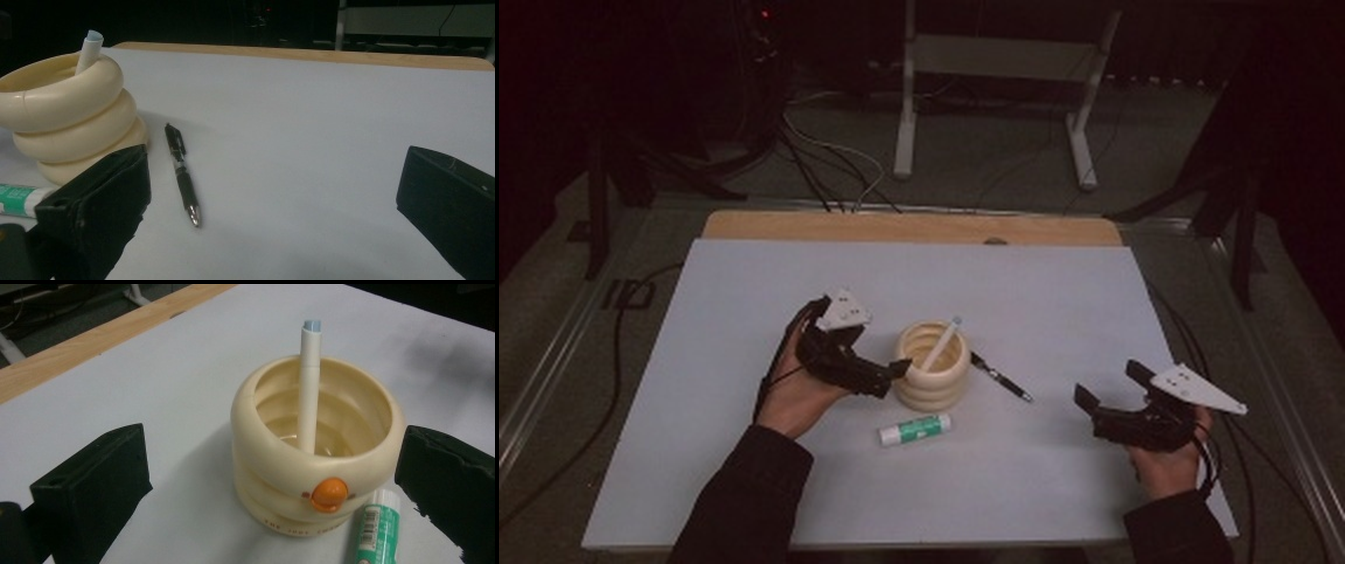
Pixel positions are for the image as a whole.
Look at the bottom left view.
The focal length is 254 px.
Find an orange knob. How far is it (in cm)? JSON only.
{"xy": [330, 494], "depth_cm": 11.8}
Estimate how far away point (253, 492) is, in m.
0.162
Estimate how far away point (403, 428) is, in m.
0.138
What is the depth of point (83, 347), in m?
0.361
